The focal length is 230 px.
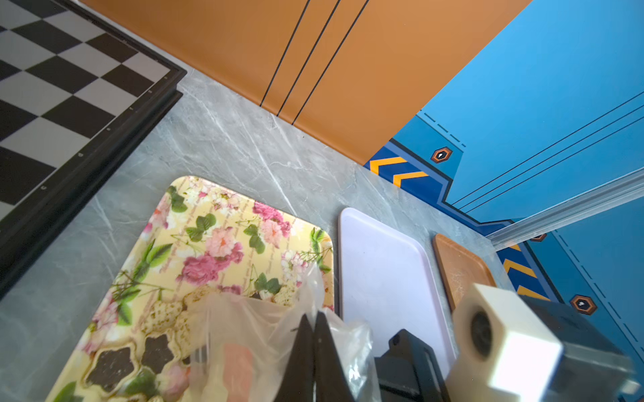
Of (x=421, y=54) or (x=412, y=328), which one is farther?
(x=421, y=54)

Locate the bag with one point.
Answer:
[251,327]

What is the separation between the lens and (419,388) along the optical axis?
0.428 ft

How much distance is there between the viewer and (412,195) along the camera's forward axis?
59.3cm

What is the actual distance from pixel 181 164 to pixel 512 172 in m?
0.727

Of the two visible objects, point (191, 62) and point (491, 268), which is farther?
point (491, 268)

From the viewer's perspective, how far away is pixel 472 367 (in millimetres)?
104

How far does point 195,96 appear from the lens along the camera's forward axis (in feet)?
1.129

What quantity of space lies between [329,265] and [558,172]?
26.16 inches

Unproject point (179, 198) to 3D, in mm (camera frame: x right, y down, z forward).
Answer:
(-149, 1, 250)

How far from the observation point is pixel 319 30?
0.358 metres

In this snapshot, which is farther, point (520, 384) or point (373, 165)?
point (373, 165)

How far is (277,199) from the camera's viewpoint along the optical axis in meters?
0.331

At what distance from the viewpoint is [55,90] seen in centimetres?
20.2

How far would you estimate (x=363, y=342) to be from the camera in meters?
0.106

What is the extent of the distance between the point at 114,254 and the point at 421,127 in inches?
20.81

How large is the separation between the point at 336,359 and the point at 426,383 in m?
0.107

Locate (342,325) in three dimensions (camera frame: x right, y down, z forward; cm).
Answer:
(1.3, 5.7, 10.8)
